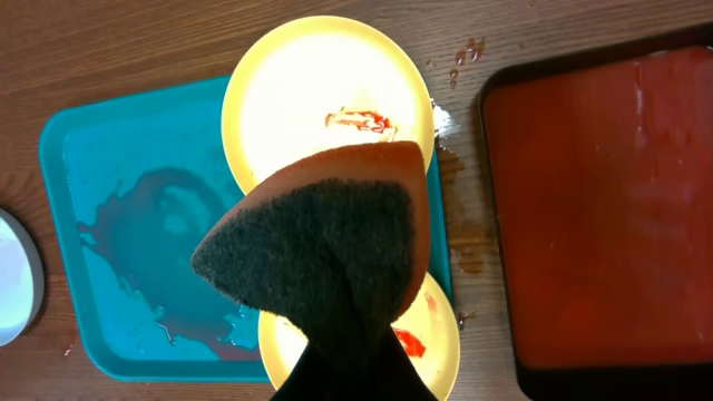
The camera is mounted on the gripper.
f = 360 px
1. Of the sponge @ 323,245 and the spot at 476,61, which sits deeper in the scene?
The spot at 476,61
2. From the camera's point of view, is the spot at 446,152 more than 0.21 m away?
Yes
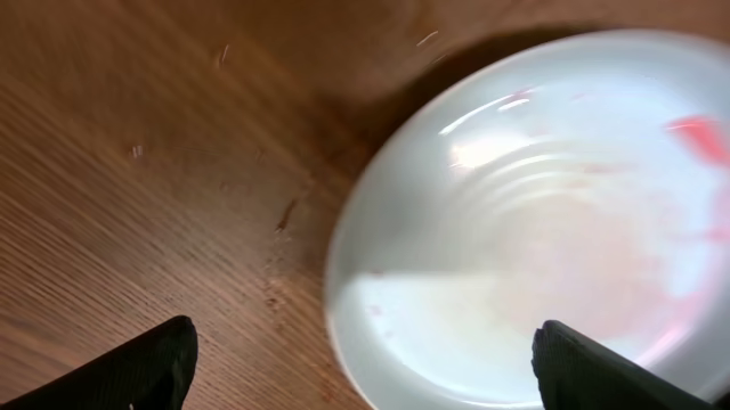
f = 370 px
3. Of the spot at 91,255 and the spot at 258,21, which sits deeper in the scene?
The spot at 91,255
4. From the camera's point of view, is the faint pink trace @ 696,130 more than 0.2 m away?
No
